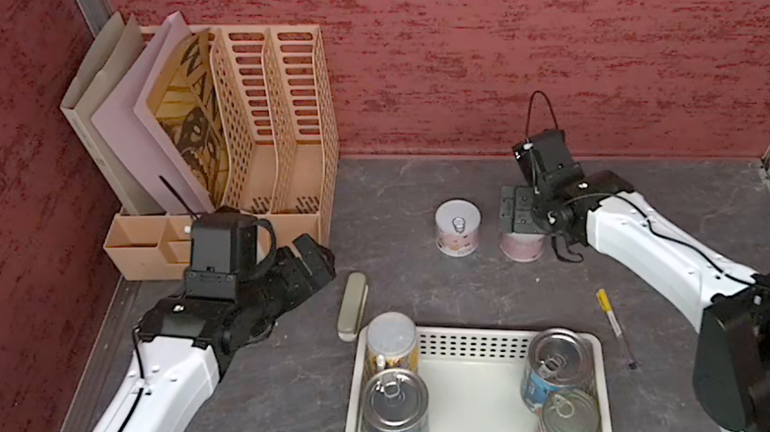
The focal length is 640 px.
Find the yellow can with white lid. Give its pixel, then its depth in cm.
(391, 343), 82.7 cm
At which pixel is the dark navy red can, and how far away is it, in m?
(571, 427), 0.798 m
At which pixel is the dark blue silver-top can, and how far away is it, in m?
(394, 398), 0.815 m
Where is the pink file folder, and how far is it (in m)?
(138, 154), 0.958 m
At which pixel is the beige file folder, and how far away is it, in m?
(129, 194), 0.991 m
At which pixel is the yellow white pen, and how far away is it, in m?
(604, 298), 1.028 m
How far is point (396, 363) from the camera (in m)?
0.831
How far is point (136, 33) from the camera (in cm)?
102.2
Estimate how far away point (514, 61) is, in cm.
109.8
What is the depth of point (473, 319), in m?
1.017
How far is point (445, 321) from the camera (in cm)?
101.9
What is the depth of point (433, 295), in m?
1.039
